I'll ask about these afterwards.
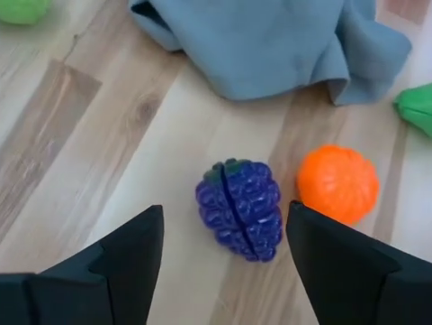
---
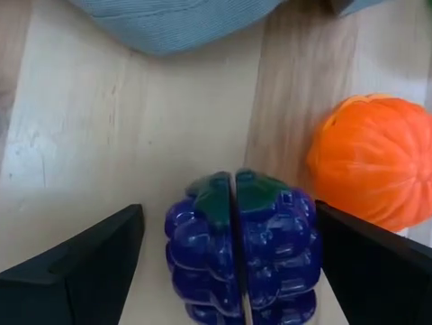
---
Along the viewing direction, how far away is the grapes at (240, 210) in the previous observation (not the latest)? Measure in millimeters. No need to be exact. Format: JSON {"result_mm": 157}
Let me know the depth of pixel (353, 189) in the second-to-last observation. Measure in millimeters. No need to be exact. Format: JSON {"result_mm": 182}
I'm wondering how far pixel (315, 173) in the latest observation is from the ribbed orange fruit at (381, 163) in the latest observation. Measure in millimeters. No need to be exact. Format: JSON {"result_mm": 21}
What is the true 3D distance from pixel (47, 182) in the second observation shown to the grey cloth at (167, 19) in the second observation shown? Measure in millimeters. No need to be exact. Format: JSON {"result_mm": 69}
